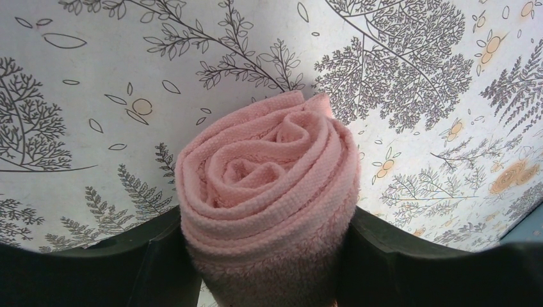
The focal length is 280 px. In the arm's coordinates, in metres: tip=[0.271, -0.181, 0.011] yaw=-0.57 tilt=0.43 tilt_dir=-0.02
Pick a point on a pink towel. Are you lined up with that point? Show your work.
Pink towel: pixel (268, 169)
Where the gripper would land: (267, 192)
Error right in the picture ≈ -0.008 m
Error up in the picture ≈ 0.039 m
Picture right, in the arm's axes = (cos(yaw), sin(yaw)) = (cos(-0.57), sin(-0.57)) = (0.842, -0.540)
Picture up, in the arm's axes = (-sin(yaw), cos(yaw)) = (0.540, 0.842)
Move = error right × picture right + error up × picture up = -0.008 × (0.842, -0.540) + 0.039 × (0.540, 0.842) = (0.014, 0.037) m
New position = tip + move = (0.271, -0.181) + (0.014, 0.037) = (0.285, -0.144) m
Length of the move = √(0.014² + 0.037²) = 0.040 m
Lined up (within 0.02 m)? 0.040 ≥ 0.02, so no
